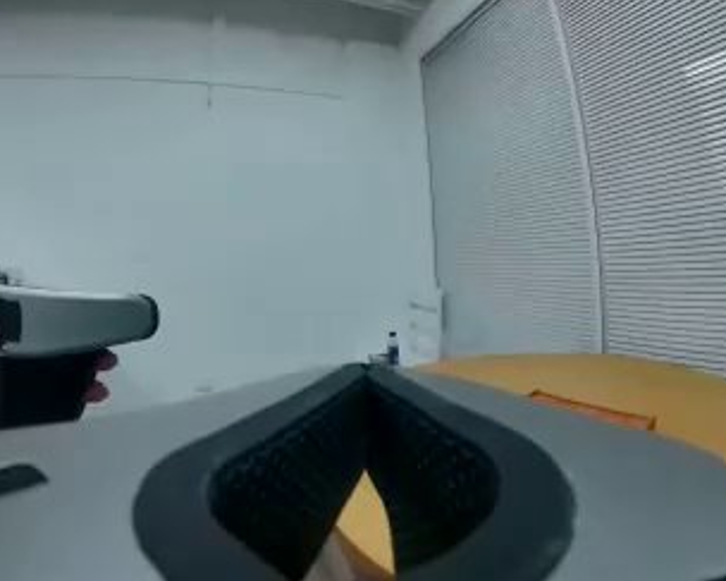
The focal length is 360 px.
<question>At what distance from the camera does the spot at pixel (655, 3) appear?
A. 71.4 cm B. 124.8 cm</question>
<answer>A</answer>
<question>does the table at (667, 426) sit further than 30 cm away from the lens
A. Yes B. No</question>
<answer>A</answer>
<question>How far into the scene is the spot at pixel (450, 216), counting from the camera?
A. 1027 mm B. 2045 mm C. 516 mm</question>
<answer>B</answer>
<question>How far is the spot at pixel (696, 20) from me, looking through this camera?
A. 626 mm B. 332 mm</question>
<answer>A</answer>
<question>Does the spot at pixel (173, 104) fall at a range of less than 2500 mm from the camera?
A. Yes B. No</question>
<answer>A</answer>
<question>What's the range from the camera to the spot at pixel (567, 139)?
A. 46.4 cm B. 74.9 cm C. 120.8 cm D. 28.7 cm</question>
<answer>C</answer>
